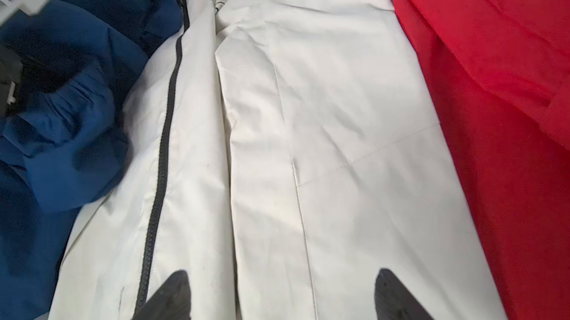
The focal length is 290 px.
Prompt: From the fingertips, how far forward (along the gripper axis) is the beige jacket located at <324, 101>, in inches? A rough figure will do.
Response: 6

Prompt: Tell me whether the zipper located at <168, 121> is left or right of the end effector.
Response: left

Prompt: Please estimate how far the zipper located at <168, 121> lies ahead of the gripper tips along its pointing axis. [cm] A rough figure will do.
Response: 22

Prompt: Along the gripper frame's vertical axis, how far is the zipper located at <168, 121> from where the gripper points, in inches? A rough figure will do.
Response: 2 down

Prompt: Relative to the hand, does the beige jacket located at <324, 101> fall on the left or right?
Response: right

